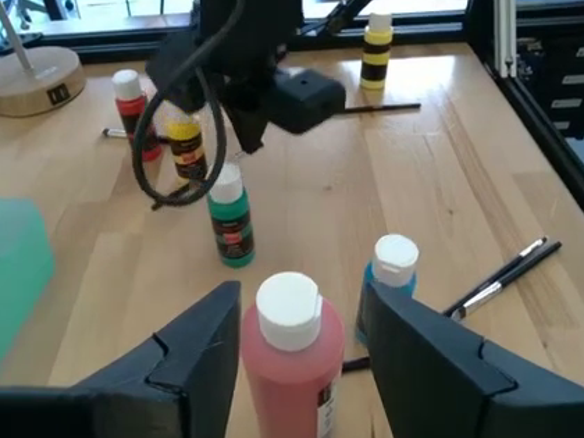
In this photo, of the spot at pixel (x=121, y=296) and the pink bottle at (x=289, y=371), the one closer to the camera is the pink bottle at (x=289, y=371).
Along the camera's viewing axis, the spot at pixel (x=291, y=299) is nineteen centimetres out.
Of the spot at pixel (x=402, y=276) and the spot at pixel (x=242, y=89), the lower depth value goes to the spot at pixel (x=402, y=276).
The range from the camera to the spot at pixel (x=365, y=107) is fifty-eight centimetres.
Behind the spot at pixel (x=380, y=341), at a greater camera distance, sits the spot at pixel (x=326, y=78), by twenty-six centimetres.
